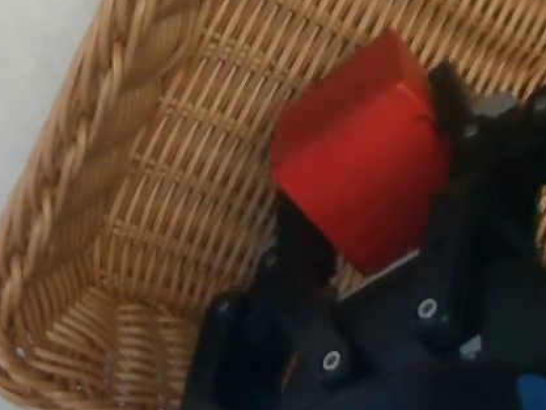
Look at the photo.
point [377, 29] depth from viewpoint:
29.8 centimeters
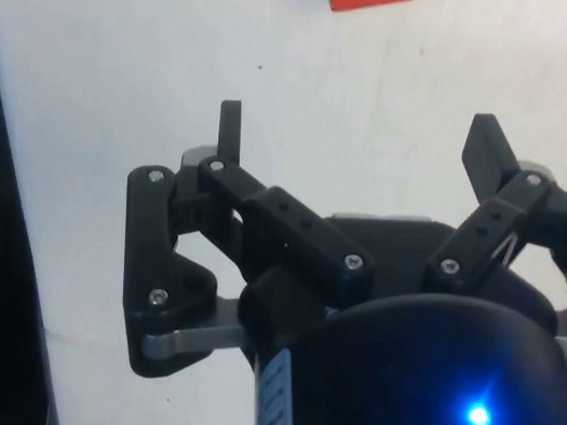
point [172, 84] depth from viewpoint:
46.4 centimeters
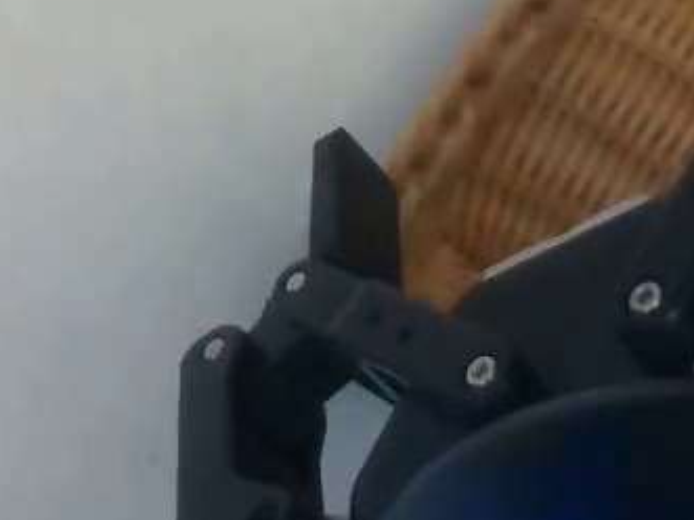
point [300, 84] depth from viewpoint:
35.7 centimeters
